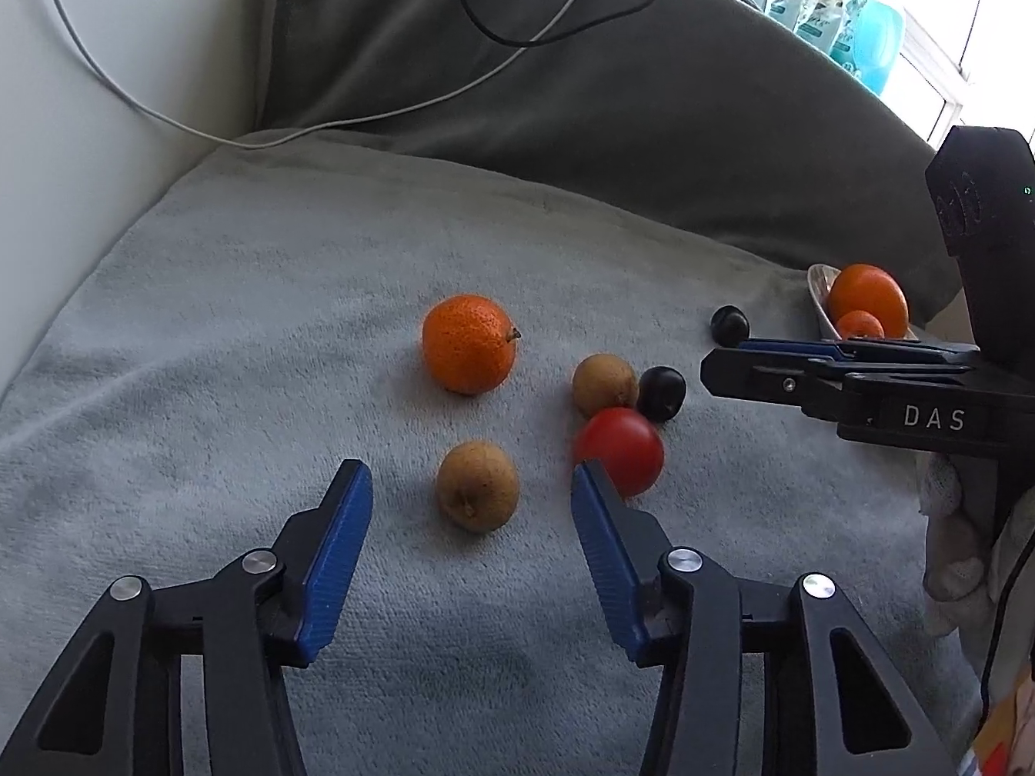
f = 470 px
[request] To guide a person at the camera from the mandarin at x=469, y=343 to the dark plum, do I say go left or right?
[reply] right
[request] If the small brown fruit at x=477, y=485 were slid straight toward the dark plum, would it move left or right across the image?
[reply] right
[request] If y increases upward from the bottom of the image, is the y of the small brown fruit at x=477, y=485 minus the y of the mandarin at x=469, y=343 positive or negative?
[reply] negative
